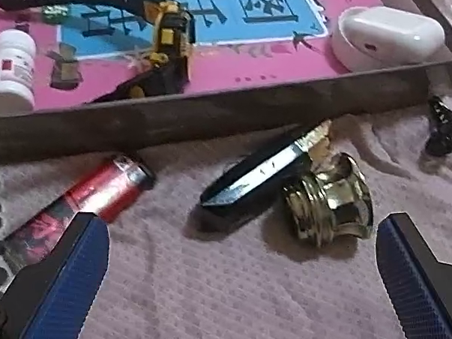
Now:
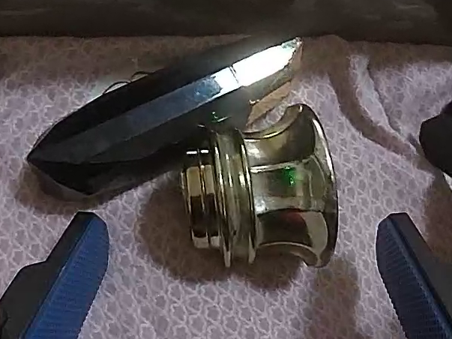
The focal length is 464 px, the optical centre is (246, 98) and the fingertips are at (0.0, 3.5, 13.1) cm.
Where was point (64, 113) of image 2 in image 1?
[205, 184]
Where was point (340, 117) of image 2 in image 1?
[361, 161]
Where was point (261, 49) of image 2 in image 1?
[310, 130]
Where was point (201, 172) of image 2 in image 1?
[298, 196]
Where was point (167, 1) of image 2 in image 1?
[250, 112]
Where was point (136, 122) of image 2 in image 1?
[250, 181]
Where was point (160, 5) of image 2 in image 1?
[246, 115]
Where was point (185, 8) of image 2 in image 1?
[260, 114]
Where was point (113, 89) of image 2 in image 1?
[232, 166]
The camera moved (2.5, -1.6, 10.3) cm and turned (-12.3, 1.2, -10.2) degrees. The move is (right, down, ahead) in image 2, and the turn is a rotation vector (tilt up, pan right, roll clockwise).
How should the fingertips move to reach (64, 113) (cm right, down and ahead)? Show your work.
Match in image 1: (205, 184)
Lens distortion: too large to triangulate
Depth ≈ 12.9 cm
Right of the camera ≈ -5.4 cm
Down from the camera ≈ 0.5 cm
From the fingertips = (right, down, depth) − fingertips = (-5.4, 0.5, 12.9) − (0.0, 3.5, 13.1) = (-5.4, -3.0, -0.2) cm
Between the fingers? no
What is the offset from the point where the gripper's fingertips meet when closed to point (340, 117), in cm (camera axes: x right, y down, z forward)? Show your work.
Match in image 1: (361, 161)
Lens distortion: small
Corrected for the turn = (361, 161) rotated by (12.3, -1.2, 10.2) degrees = (346, 80)
Parallax in y = 80 − 117 = -37 px
Pixels from centre = 80 − 98 = -18 px
Depth = (focal length × move down − pixels from centre × move ahead) ÷ parallax = (464 × (-1.6) − (-18) × 10.3) ÷ (-37) = (-742.4 − (-185.4)) ÷ (-37) = -557 ÷ (-37) = 15.1 cm
Right of the camera = (x − centre x) × depth ÷ focal length = (340 − 246) × 15.1 ÷ 464 = 3.1 cm
Down from the camera = (y − centre y) × depth ÷ focal length = (117 − 98) × 15.1 ÷ 464 = 0.6 cm
From the fingertips = (right, down, depth) − fingertips = (3.1, 0.6, 15.1) − (0.0, 3.5, 13.1) = (3.1, -2.9, 2.0) cm
Between the fingers? no
